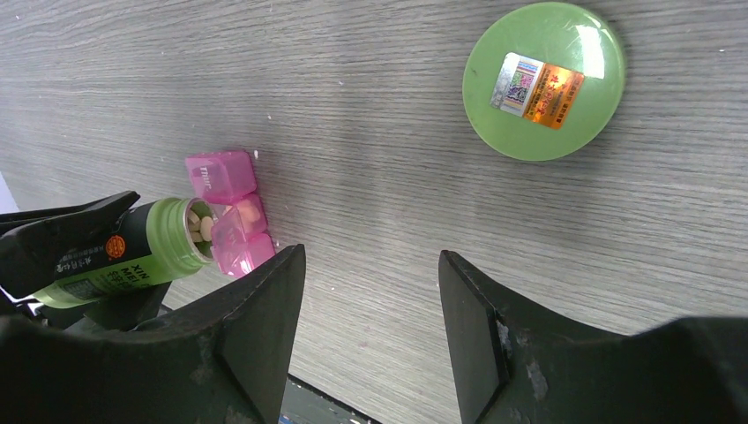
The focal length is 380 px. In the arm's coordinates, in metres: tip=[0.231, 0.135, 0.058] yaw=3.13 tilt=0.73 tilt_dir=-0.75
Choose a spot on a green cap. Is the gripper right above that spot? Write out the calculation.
Green cap: pixel (543, 79)
Spot straight below the gripper: (423, 215)
Offset right in the image: about 0.047 m
Offset up in the image: about 0.067 m
Image right, in the arm's axes = (cos(yaw), sin(yaw)) = (cos(3.13), sin(3.13)) = (-1.000, 0.012)
Image up, in the arm's axes = (-sin(yaw), cos(yaw)) = (-0.012, -1.000)
Move = offset right * image right + offset up * image up = 0.047 * (-1.000, 0.012) + 0.067 * (-0.012, -1.000) = (-0.048, -0.066) m
Target = tip + move = (0.231, 0.135) + (-0.048, -0.066) = (0.183, 0.069) m
Length of the move = sqrt((-0.048)^2 + (-0.066)^2) = 0.082 m
Lined up (within 0.02 m)? 0.082 >= 0.02, so no
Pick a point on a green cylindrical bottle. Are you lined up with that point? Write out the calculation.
Green cylindrical bottle: pixel (144, 255)
Spot straight below the gripper: (423, 215)
Offset right in the image: about -0.136 m
Offset up in the image: about -0.033 m
Image right, in the arm's axes = (cos(yaw), sin(yaw)) = (cos(3.13), sin(3.13)) = (-1.000, 0.012)
Image up, in the arm's axes = (-sin(yaw), cos(yaw)) = (-0.012, -1.000)
Move = offset right * image right + offset up * image up = -0.136 * (-1.000, 0.012) + (-0.033) * (-0.012, -1.000) = (0.136, 0.031) m
Target = tip + move = (0.231, 0.135) + (0.136, 0.031) = (0.367, 0.166) m
Length of the move = sqrt(0.136^2 + 0.031^2) = 0.139 m
Lined up (within 0.02 m)? 0.139 >= 0.02, so no
